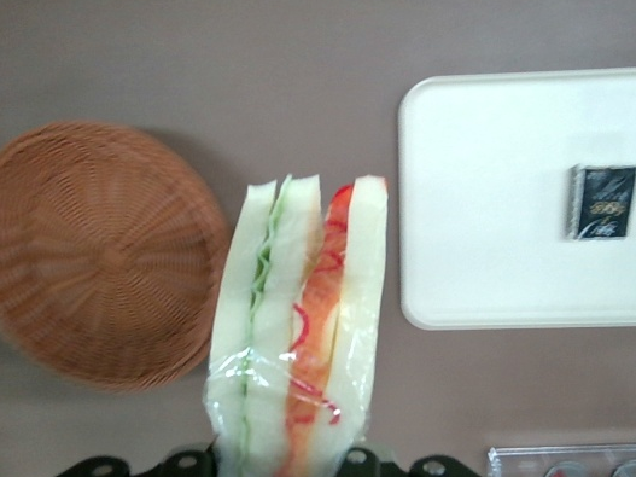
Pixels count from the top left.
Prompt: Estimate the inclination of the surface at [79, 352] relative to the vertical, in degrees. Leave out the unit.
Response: 47

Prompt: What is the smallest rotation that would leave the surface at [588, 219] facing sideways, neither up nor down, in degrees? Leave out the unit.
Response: 79

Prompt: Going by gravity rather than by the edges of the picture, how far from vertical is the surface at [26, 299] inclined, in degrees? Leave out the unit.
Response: 42

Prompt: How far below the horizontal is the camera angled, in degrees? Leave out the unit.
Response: 75

